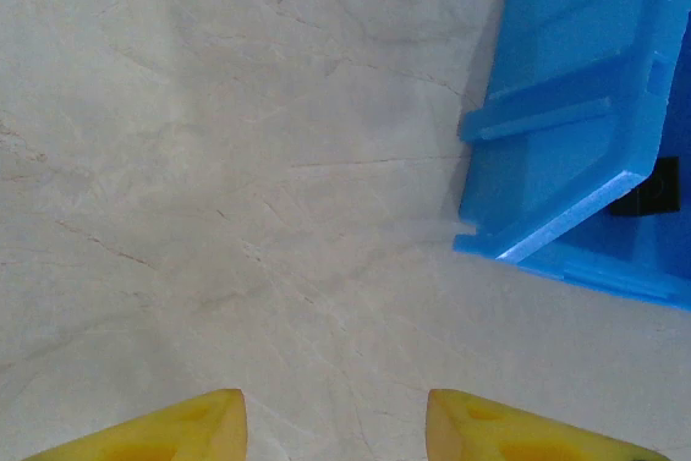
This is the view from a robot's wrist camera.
Prompt: How far to the left or right of where the gripper is pointing is the bin near (582, 122)? No need to be exact. Say it as you would aloud.
Response: right four inches

Prompt: Is the black brick near (651, 190) located at the right of the gripper, in this picture?
Response: yes

Prompt: Which way, up or down in the wrist camera picture, should the jaws move so they point straight at the bin near (582, 122)?
Response: up

